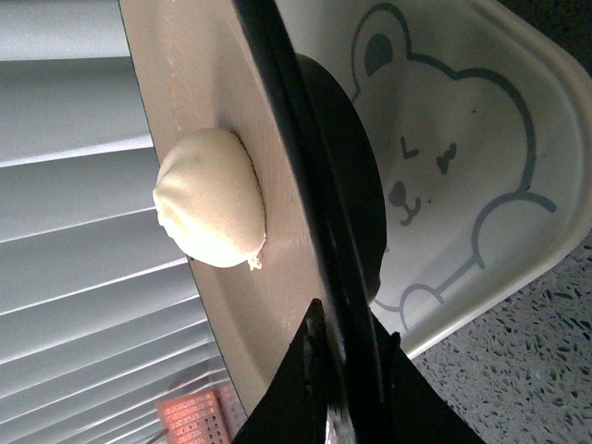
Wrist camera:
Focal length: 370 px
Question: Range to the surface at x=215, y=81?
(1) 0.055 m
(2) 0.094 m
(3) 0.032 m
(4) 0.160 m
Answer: 4

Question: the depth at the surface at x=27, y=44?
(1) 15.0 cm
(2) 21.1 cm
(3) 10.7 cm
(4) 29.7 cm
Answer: 4

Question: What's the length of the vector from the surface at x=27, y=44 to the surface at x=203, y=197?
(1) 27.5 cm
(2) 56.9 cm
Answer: 1

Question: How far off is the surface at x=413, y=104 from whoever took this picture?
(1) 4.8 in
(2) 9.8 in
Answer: 1

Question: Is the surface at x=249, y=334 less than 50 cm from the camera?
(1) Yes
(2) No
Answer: 1

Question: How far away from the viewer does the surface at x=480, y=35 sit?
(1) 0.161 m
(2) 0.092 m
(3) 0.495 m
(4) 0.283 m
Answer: 2

